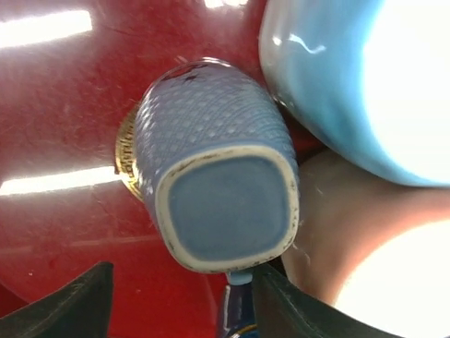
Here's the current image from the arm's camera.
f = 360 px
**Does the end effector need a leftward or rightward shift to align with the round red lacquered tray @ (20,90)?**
left

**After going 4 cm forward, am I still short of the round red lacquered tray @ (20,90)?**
Yes.

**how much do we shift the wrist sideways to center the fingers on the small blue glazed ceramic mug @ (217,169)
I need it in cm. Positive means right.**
+1.2

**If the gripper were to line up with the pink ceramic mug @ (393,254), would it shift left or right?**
right

